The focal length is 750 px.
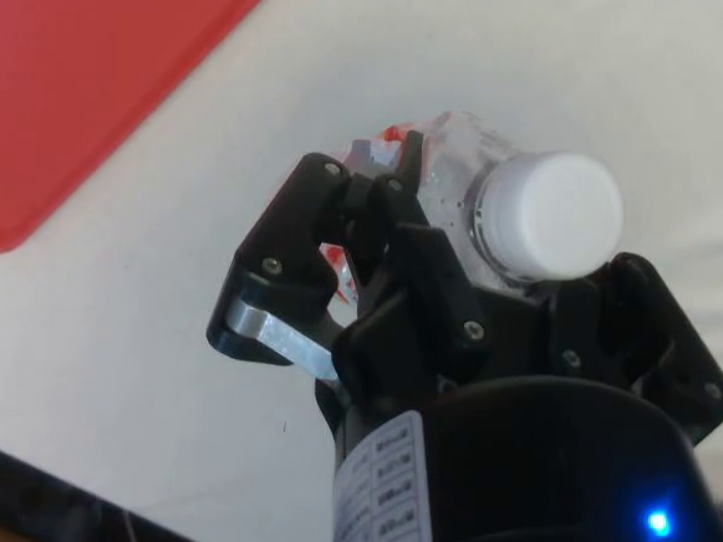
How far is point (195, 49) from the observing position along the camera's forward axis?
49.3 cm

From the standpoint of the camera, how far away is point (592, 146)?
56.2 cm

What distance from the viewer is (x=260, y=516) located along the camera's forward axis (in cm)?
87.0

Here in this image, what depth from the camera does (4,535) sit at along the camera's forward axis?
3.077ft

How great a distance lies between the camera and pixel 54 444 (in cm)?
76.3

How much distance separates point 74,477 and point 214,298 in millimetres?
307

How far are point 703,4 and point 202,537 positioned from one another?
750mm

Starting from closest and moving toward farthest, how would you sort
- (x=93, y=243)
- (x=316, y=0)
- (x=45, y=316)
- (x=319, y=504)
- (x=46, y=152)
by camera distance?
(x=316, y=0) < (x=46, y=152) < (x=93, y=243) < (x=45, y=316) < (x=319, y=504)

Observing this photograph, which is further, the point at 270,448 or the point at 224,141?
the point at 270,448

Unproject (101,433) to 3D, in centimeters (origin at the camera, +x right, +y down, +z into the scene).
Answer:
(-25.9, 16.2, 75.5)

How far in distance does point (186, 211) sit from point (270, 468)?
344 mm

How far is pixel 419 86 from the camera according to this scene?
52.4 centimetres

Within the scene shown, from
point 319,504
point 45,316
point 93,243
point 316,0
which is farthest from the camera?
point 319,504

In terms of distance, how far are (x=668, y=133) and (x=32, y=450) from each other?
0.657 m

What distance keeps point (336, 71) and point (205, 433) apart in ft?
1.358

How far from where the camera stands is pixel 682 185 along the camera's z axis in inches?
23.15

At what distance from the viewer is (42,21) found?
0.481 meters

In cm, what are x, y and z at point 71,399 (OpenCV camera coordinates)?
(-27.5, 12.2, 71.9)

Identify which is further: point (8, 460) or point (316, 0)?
point (8, 460)

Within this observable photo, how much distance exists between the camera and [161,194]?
0.573 m

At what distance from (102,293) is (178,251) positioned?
0.082 meters

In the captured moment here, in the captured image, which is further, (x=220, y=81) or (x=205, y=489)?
(x=205, y=489)

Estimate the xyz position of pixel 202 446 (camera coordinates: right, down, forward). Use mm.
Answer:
(-164, 182, 779)
